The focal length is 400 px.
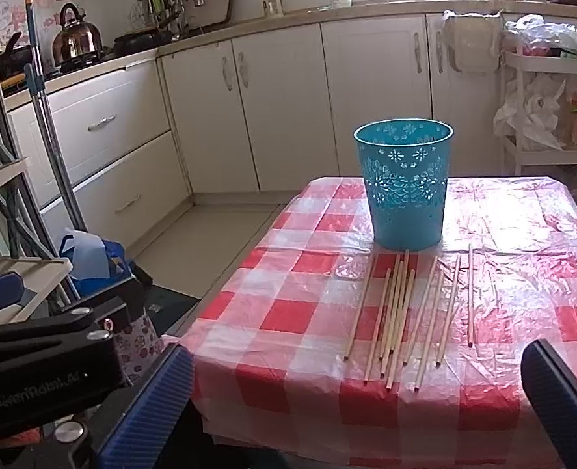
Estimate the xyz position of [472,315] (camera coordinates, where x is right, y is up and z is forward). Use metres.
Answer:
(0.197, -0.089, 0.396)

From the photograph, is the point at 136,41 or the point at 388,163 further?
the point at 136,41

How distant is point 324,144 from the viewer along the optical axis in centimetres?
152.6

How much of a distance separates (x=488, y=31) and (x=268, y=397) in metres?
1.118

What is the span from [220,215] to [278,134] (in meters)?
0.468

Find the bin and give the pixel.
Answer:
[406,189]

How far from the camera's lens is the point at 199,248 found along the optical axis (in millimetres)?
1569

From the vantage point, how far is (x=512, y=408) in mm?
283

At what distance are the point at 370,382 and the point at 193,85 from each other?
154.4cm

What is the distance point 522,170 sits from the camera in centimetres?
104.8

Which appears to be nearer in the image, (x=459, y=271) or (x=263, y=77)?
(x=459, y=271)

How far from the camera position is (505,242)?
499 mm

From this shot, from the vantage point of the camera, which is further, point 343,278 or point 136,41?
point 136,41

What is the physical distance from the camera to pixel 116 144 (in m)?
1.440

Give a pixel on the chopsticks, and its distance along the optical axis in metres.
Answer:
(406, 313), 0.423 metres

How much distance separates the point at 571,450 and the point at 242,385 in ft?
1.185

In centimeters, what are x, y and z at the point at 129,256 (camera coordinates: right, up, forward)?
(-65.0, -8.7, 153.9)

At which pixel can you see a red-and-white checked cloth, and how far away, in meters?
(327, 320), 0.442 meters

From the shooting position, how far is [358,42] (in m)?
1.267

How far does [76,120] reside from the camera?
4.054 feet
